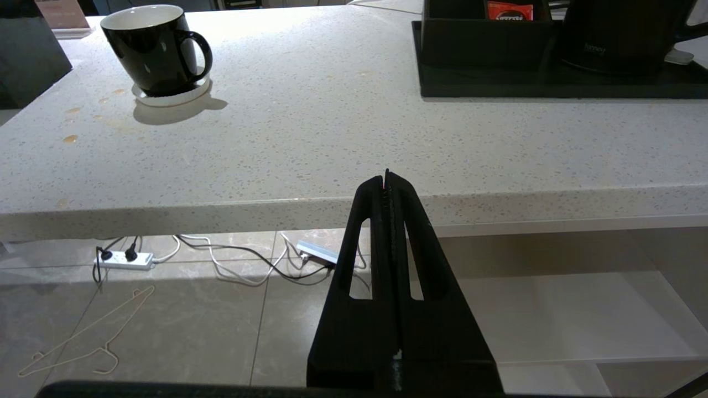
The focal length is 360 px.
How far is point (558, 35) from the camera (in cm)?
50.7
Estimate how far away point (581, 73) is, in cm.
45.5
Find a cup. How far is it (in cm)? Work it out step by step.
Position in the image: (152, 50)
Edge pixels: (125, 70), (199, 33)
Size in the image = √((199 - 125)² + (70 - 33)²) = 83 px
Actual size ≈ 10.0 cm
Depth = focal length · actual size / size in the image = 360 · 10.0 / 83 = 43.4 cm
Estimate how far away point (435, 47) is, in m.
0.48
